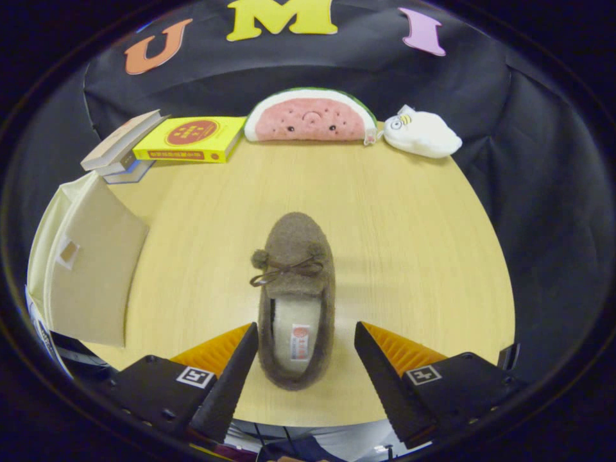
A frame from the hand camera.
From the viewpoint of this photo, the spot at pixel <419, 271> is 281 millimeters away.
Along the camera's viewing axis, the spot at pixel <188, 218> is 323 millimeters out.
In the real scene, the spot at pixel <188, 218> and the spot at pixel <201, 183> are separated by 101 millimeters, point to point.
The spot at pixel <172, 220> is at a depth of 318 millimeters.
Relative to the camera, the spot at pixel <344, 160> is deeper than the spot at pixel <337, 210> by 80 millimeters.
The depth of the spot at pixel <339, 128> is 409 millimeters.
